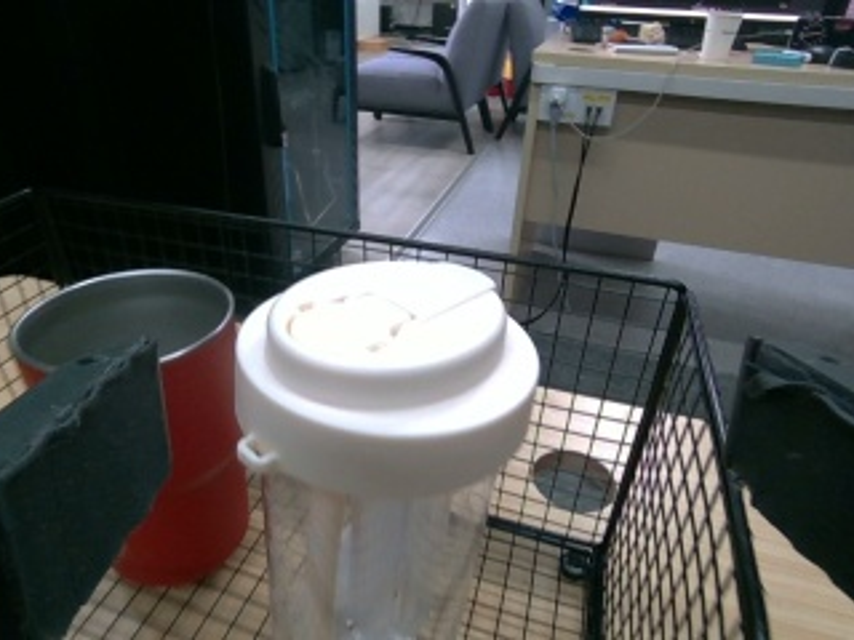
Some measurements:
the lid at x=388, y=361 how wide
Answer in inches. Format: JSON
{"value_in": 3.0}
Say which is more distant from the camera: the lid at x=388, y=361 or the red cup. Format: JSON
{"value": "red cup"}
